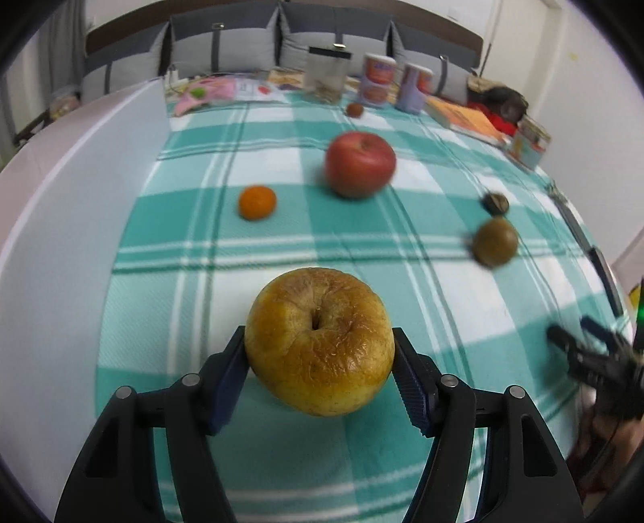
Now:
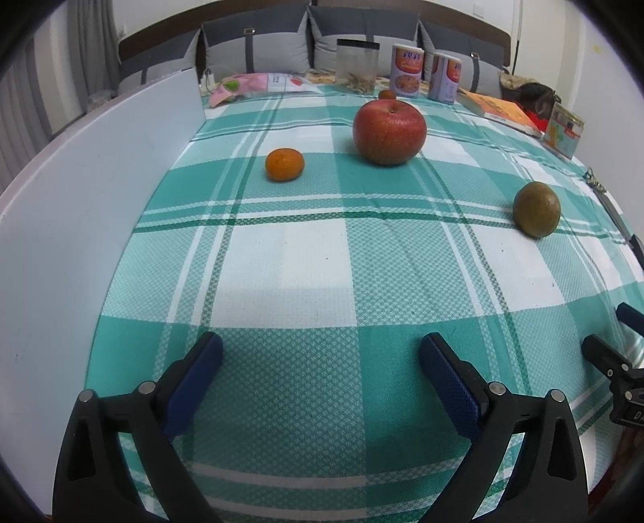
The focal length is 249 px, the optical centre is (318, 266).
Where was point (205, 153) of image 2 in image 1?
[174, 178]
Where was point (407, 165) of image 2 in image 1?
[374, 198]
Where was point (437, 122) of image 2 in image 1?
[404, 140]
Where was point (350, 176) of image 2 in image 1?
[320, 214]
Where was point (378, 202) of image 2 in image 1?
[347, 244]
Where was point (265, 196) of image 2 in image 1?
[240, 238]
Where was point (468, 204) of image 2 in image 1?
[430, 238]
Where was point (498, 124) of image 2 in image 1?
[463, 136]
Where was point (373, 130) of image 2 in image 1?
[344, 169]
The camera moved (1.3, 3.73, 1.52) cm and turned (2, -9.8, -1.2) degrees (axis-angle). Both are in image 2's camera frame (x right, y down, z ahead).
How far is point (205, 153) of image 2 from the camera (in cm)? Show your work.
Same point in image 1: (174, 178)
Lens distortion: too large to triangulate
Depth by eye ≈ 24.3 cm
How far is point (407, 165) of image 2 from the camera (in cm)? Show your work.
Same point in image 1: (374, 198)
Lens distortion: too large to triangulate
Depth by eye ≈ 21.2 cm
